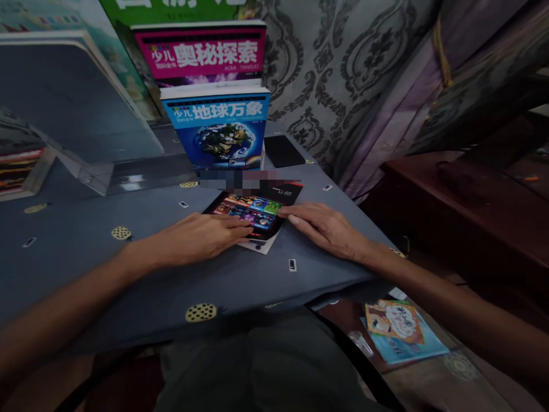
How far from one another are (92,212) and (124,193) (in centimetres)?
7.3

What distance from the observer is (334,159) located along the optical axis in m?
1.001

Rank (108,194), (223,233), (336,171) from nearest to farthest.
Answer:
(223,233) → (108,194) → (336,171)

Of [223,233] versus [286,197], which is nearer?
[223,233]

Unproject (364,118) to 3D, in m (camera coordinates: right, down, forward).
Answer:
(0.355, -0.473, 0.805)

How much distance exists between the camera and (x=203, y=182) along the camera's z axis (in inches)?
15.07

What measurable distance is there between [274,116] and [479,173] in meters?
0.576

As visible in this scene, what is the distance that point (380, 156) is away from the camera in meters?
0.899

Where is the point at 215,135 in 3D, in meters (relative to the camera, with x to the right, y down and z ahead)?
(-0.102, -0.158, 0.295)

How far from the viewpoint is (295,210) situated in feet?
0.915

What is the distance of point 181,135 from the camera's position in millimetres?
271

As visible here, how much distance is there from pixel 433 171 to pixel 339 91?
491 millimetres

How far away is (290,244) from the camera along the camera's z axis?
0.992ft

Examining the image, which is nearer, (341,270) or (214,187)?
(341,270)

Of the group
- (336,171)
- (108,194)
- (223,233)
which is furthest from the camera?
(336,171)

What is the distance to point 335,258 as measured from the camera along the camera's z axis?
0.295 meters

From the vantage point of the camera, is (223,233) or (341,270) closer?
(223,233)

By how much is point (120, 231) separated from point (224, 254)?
0.200 meters

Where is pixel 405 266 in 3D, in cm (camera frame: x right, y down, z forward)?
(16.1, 10.2, 25.9)

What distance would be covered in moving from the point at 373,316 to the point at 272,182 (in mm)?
1004

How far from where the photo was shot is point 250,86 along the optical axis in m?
0.260

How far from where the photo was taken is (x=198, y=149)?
0.311 m

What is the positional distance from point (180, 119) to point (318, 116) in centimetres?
63.9
